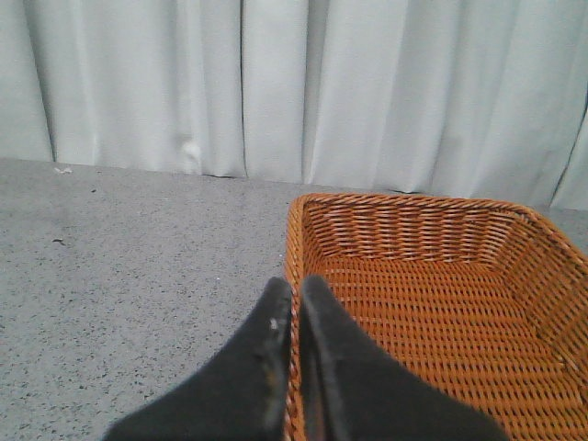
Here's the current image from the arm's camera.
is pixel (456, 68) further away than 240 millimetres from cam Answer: yes
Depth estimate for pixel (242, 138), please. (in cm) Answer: ~62.0 centimetres
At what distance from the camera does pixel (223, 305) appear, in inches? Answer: ~15.4 inches
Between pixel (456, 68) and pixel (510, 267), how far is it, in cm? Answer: ~27.6 centimetres
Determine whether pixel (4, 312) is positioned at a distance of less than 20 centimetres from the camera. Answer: no
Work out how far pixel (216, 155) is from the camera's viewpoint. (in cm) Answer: ~63.0 centimetres
